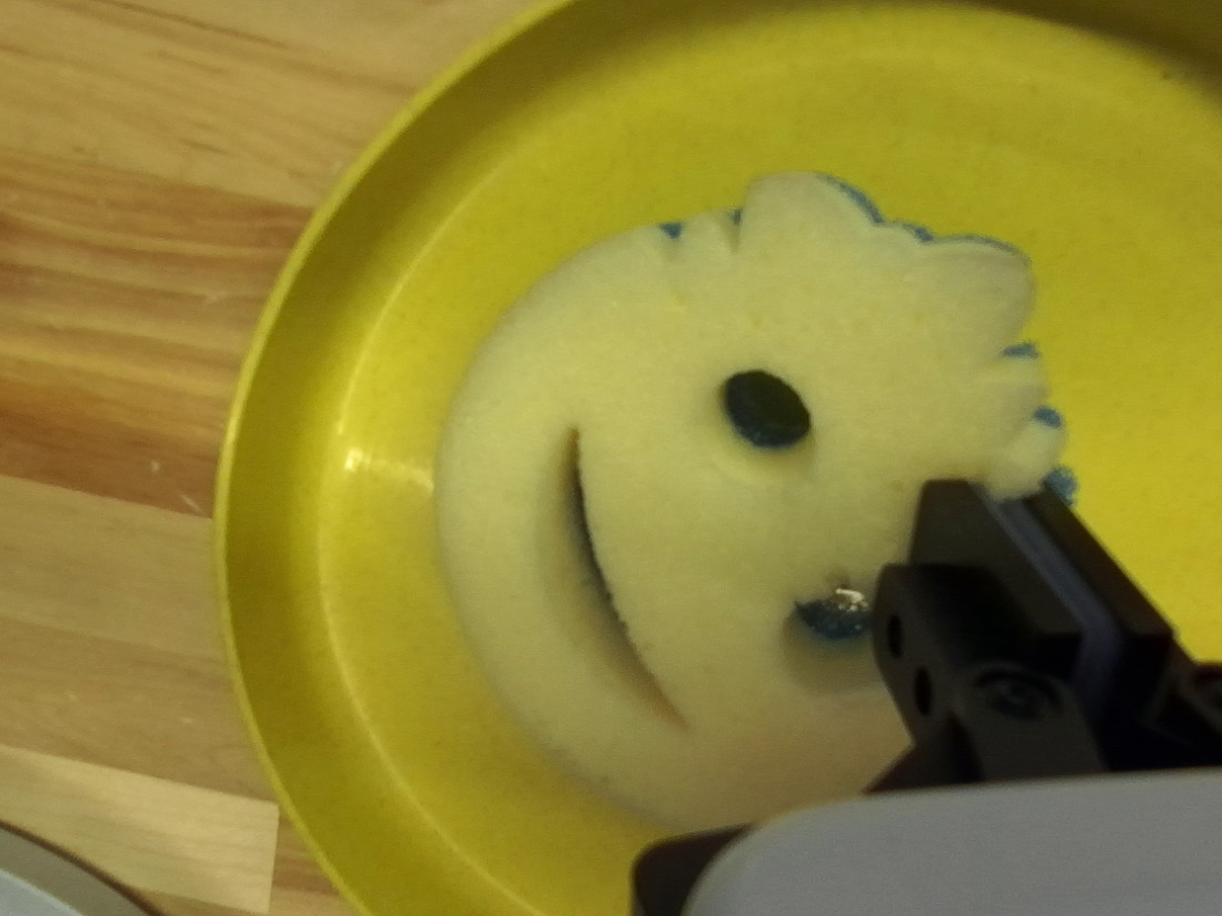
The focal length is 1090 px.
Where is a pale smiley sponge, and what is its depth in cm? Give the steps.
Position in the image: (758, 365)
Edges: (572, 771), (874, 208)
Size in the image = sqrt((874 - 572)^2 + (771 - 208)^2) = 639 px
Actual size: about 10.1 cm
Distance = focal length * actual size / size in the image = 1090 * 10.1 / 639 = 17.2 cm
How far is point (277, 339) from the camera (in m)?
0.198
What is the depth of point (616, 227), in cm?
20.4
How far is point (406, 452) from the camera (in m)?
0.223
